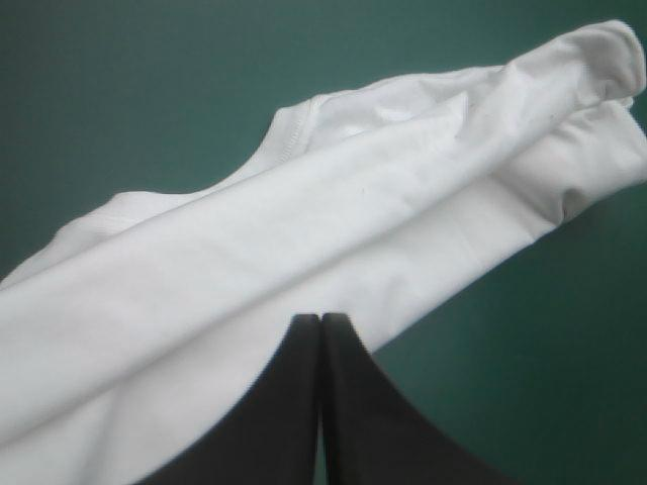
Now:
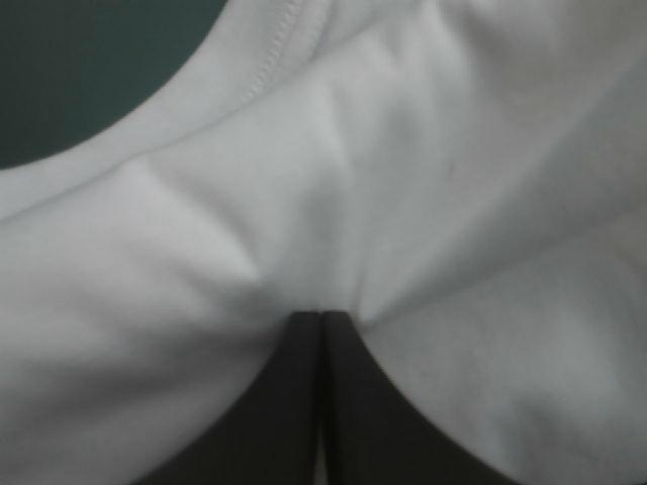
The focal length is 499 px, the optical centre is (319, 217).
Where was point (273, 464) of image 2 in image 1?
on the gripper
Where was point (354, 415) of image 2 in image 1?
on the gripper
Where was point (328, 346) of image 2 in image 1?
on the gripper
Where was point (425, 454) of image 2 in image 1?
on the gripper
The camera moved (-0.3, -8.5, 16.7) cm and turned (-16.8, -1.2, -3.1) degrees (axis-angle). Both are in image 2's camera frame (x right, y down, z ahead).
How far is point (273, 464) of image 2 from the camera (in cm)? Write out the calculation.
Match in image 1: it moves with the camera, so can't triangulate
Estimated depth ≈ 6.2 cm
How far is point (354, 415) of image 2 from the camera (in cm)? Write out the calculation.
Match in image 1: it moves with the camera, so can't triangulate
Estimated depth ≈ 7.5 cm
